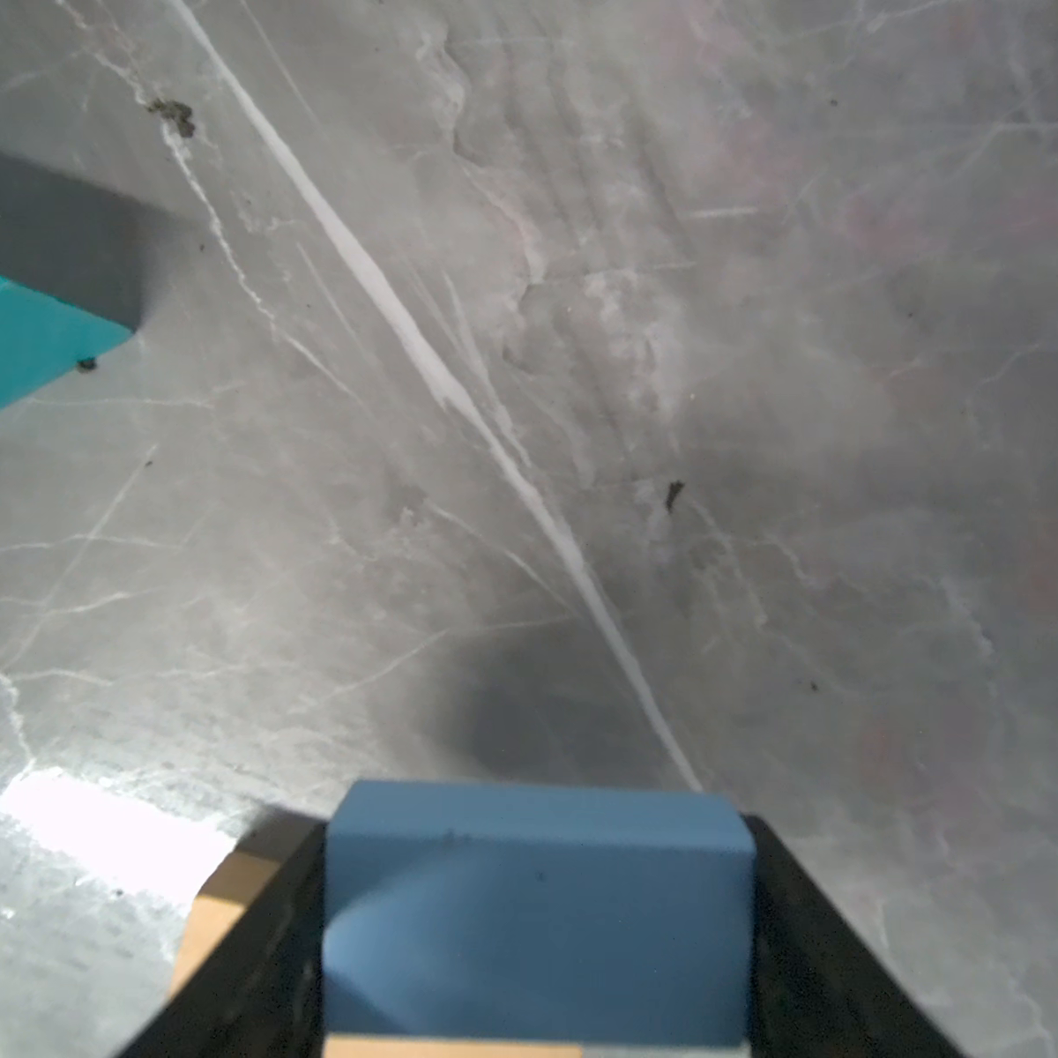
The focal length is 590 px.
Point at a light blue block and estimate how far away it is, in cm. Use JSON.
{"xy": [530, 912], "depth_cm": 7.4}
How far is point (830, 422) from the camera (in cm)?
12.5
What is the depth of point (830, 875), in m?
0.125
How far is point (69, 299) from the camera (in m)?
0.120
